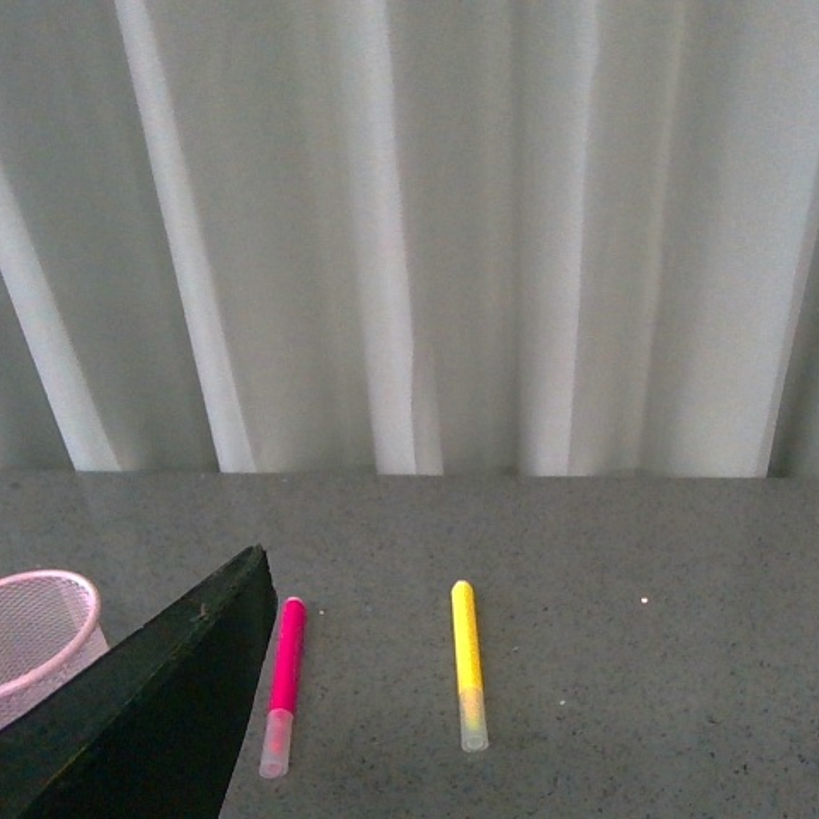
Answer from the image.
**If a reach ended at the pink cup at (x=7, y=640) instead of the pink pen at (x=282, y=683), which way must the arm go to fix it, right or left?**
right

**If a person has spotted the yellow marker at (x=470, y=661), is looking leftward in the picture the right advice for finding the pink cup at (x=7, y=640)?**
yes

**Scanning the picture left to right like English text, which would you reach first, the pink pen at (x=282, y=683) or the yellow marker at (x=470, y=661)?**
the pink pen

